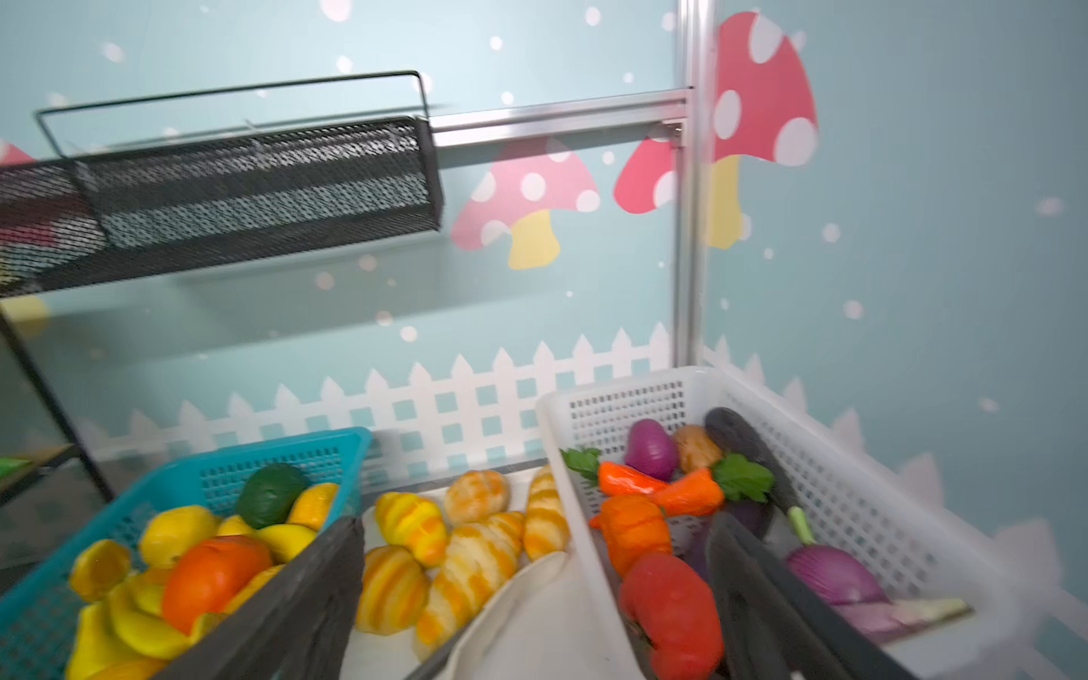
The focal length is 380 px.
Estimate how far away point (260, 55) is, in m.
0.413
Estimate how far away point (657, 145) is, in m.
0.500
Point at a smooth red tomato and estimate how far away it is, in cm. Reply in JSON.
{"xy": [671, 611], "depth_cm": 26.6}
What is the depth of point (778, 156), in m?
0.373
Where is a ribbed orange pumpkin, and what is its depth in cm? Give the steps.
Location: (632, 527)
Endpoints: (606, 542), (664, 514)
Size in pixels = √((664 - 606)² + (542 - 514)²) = 64 px
Actual size ≈ 6.1 cm
Depth = focal length · actual size / size in pixels = 380 · 6.1 / 64 = 36.2 cm
